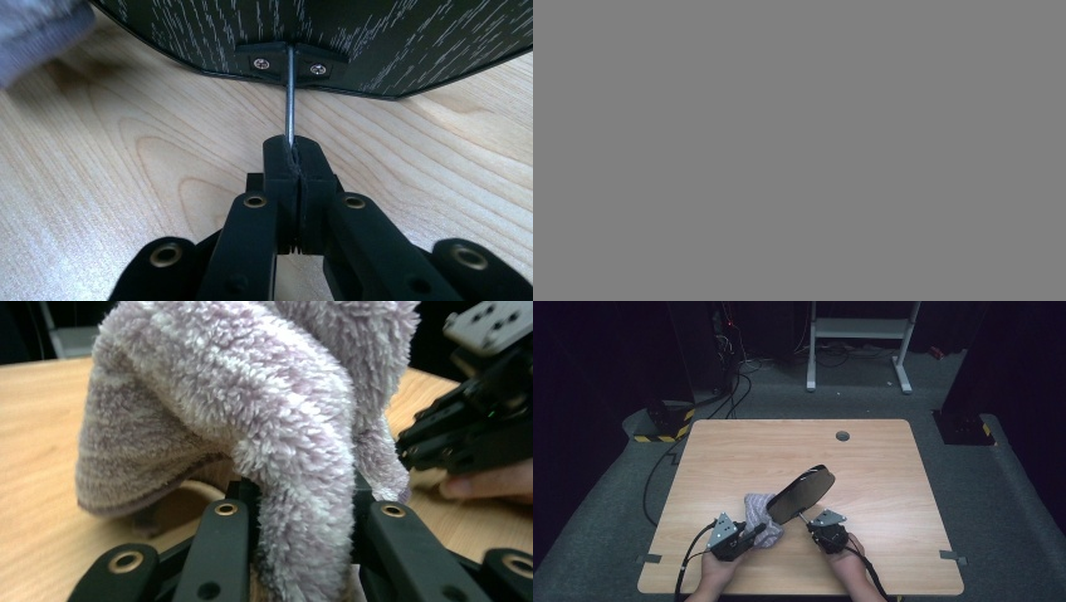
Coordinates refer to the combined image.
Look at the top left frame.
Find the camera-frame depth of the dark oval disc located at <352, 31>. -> 0.098 m
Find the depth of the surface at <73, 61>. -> 0.144 m
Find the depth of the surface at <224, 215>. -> 0.105 m
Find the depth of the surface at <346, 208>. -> 0.068 m
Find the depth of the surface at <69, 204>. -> 0.105 m
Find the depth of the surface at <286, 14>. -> 0.094 m
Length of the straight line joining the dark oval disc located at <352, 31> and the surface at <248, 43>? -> 0.038 m
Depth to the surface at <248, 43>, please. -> 0.096 m
